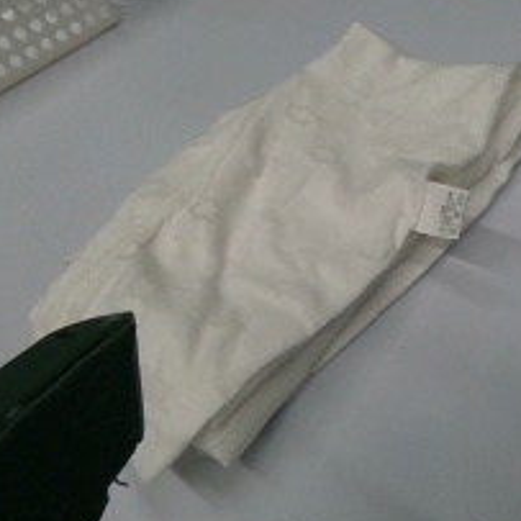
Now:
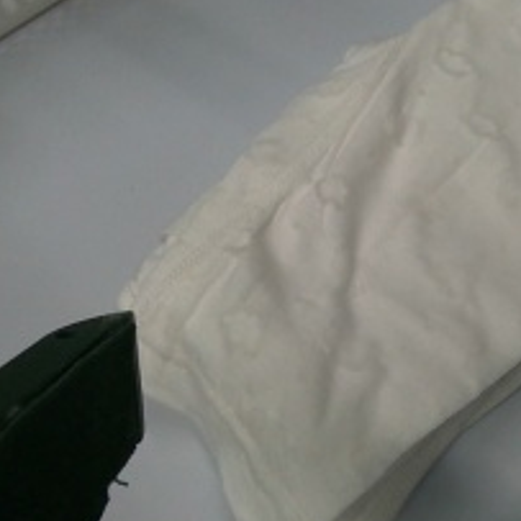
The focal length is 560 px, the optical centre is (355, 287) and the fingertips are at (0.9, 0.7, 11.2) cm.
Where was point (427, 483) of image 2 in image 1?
[287, 409]
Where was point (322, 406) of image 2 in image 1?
[191, 352]
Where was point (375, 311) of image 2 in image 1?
[238, 290]
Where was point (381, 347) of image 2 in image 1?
[240, 311]
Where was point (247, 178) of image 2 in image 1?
[136, 208]
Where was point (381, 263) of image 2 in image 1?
[244, 258]
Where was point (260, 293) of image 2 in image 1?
[144, 284]
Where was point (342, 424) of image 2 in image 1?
[207, 361]
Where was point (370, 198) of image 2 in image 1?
[236, 216]
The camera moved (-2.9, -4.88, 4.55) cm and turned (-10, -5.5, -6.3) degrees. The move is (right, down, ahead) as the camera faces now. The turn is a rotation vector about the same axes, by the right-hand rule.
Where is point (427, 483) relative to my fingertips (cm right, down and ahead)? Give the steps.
Match in image 1: (287, 409)
Lens distortion: small
Corrected for the turn = (287, 409) rotated by (10, 5.5, 6.3) degrees = (335, 304)
Parallax in y = 304 - 483 = -179 px
Pixels from centre = 304 - 287 = 17 px
Depth = (focal length * move down - pixels from centre * move ahead) / parallax = (560 * (-4.88) - 17 * 4.55) / (-179) = (-2732.8 - 77.35) / (-179) = -2810.15 / (-179) = 15.7 cm
Right of the camera = (x - centre x) * depth / focal length = (427 - 355) * 15.7 / 560 = 2.0 cm
Down from the camera = (y - centre y) * depth / focal length = (483 - 287) * 15.7 / 560 = 5.5 cm
From the fingertips = (right, down, depth) - fingertips = (2.0, 5.5, 15.7) - (0.9, 0.7, 11.2) = (1.1, 4.8, 4.5) cm
If I closed now, would that point be between the fingertips? no
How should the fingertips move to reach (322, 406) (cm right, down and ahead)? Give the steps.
Match in image 1: (191, 352)
Lens distortion: small
Corrected for the turn = (191, 352) rotated by (10, 5.5, 6.3) degrees = (248, 239)
Parallax in y = 239 - 406 = -167 px
Pixels from centre = 239 - 287 = -48 px
Depth = (focal length * move down - pixels from centre * move ahead) / parallax = (560 * (-4.88) - (-48) * 4.55) / (-167) = (-2732.8 - (-218.4)) / (-167) = -2514.4 / (-167) = 15.1 cm
Right of the camera = (x - centre x) * depth / focal length = (322 - 355) * 15.1 / 560 = -0.9 cm
Down from the camera = (y - centre y) * depth / focal length = (406 - 287) * 15.1 / 560 = 3.2 cm
From the fingertips = (right, down, depth) - fingertips = (-0.9, 3.2, 15.1) - (0.9, 0.7, 11.2) = (-1.8, 2.5, 3.9) cm
If I closed now, would that point be between the fingertips? no
